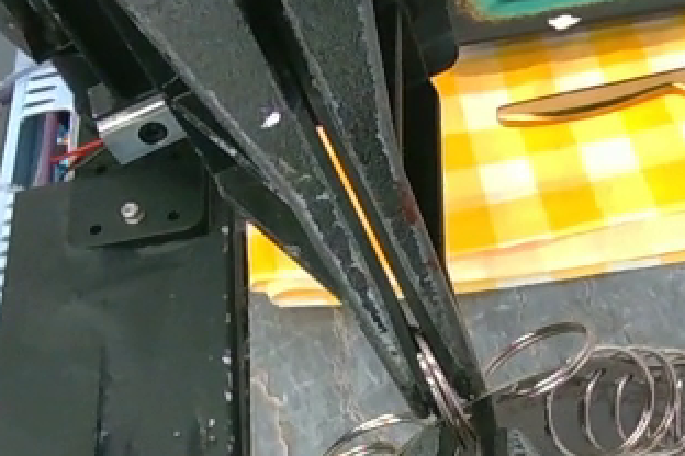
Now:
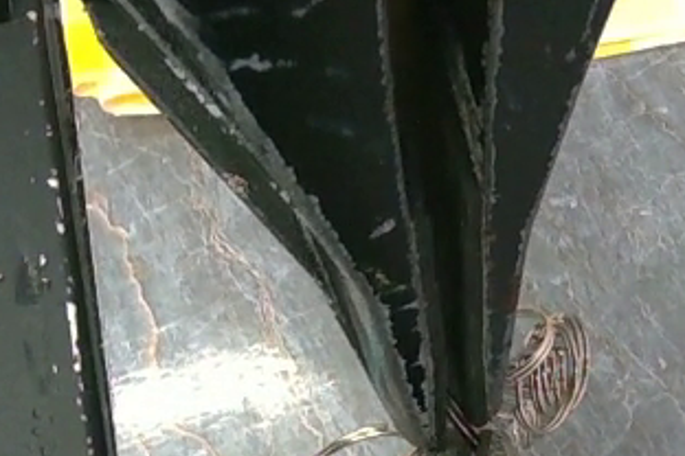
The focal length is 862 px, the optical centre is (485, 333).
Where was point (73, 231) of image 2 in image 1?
[238, 400]
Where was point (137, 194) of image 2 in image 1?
[291, 370]
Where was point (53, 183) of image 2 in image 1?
[227, 360]
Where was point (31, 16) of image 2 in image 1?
[224, 230]
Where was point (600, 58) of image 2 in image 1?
out of view
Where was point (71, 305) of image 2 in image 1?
out of view
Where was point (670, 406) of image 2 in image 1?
out of view
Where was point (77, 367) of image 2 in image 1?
out of view
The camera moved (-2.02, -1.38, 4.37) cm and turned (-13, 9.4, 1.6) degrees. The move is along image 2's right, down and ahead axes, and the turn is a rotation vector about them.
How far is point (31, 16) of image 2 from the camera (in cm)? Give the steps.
Same point in image 1: (224, 230)
Lens distortion: small
With the camera's turn undone = (224, 230) rotated by (13, -9.4, -1.6) degrees = (33, 18)
Shift in x = 33 - 31 = 2 px, too small to triangulate
Estimated depth: about 34.0 cm
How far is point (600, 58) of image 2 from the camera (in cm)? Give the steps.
Same point in image 1: out of view, so can't triangulate
Estimated depth: about 35.3 cm
